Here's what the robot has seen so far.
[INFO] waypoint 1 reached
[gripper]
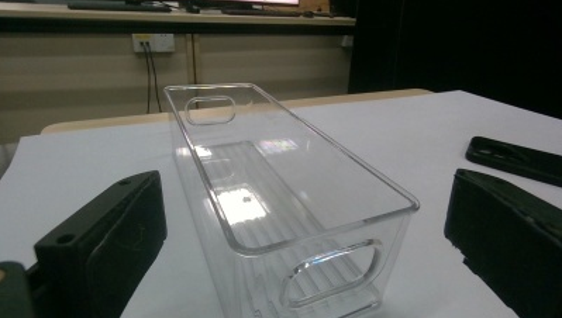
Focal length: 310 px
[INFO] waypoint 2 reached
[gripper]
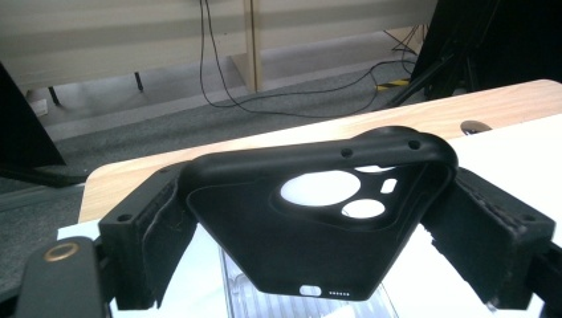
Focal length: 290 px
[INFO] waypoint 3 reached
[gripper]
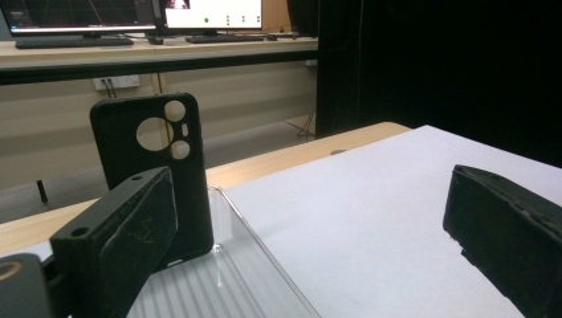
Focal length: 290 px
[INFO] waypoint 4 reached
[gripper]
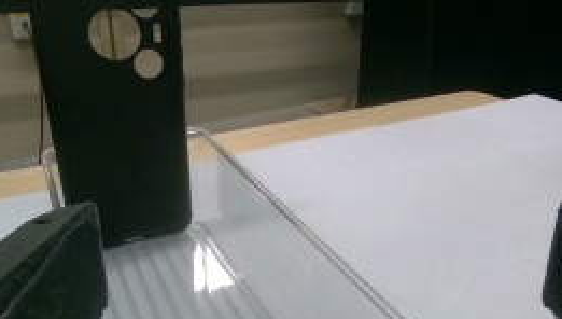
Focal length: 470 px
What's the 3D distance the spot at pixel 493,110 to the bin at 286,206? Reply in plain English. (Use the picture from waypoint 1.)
The direct distance between the spot at pixel 493,110 and the bin at 286,206 works out to 512 mm.
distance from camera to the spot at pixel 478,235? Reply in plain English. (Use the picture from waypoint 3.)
The range from the camera to the spot at pixel 478,235 is 80 mm.
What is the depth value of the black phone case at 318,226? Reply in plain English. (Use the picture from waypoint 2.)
The depth of the black phone case at 318,226 is 93 mm.
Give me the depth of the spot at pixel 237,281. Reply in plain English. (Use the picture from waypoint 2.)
The z-distance from the camera to the spot at pixel 237,281 is 258 mm.
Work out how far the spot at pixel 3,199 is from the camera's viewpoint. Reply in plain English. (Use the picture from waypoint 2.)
From the lens, the spot at pixel 3,199 is about 1144 mm away.
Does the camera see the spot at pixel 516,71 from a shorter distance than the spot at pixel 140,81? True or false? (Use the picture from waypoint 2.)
true
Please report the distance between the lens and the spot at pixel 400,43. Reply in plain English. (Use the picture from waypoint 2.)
The photo places the spot at pixel 400,43 at a depth of 2035 mm.
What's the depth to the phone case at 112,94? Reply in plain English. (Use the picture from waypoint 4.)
Relative to the camera, the phone case at 112,94 sits at a depth of 275 mm.
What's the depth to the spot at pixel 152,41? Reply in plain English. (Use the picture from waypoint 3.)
The spot at pixel 152,41 is at a depth of 1412 mm.
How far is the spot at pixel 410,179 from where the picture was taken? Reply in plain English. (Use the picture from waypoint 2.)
In camera coordinates, the spot at pixel 410,179 has a depth of 81 mm.
